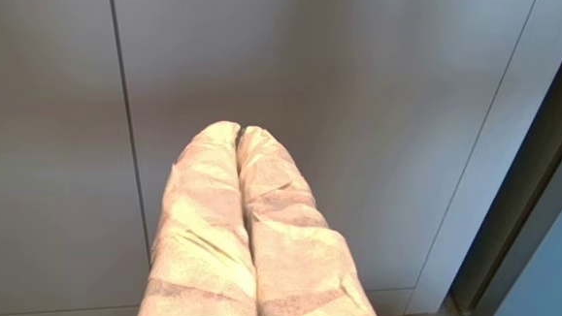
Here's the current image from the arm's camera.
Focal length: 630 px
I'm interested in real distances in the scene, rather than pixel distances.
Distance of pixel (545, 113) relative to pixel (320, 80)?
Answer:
34.5cm
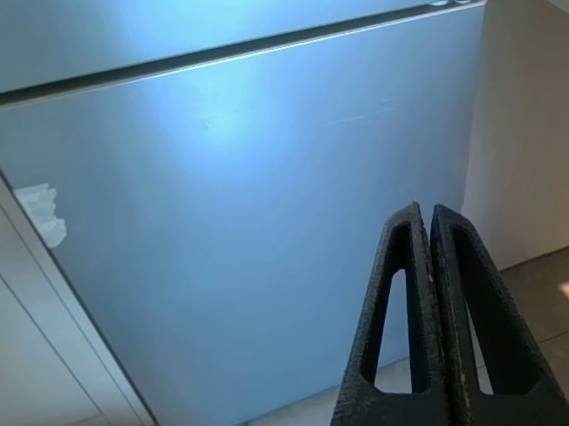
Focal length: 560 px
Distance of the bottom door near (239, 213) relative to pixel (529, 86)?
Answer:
52.9cm
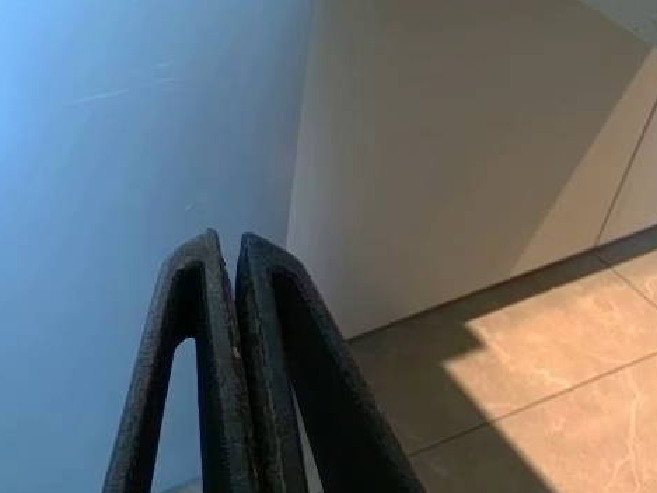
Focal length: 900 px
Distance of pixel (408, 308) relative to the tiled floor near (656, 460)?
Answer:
39.5cm
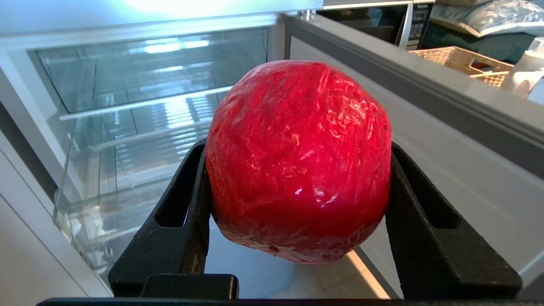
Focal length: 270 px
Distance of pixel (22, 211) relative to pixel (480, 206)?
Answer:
86.5cm
